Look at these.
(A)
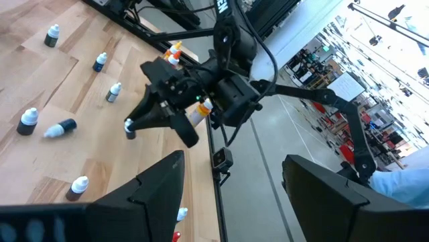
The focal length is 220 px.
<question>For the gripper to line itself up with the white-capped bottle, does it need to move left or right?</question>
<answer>Left.</answer>
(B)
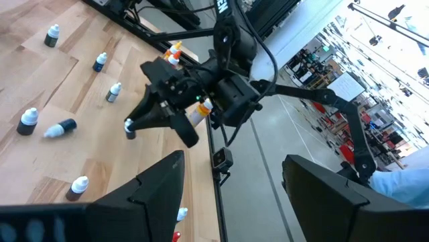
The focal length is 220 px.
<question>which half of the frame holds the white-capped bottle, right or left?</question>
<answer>Left.</answer>
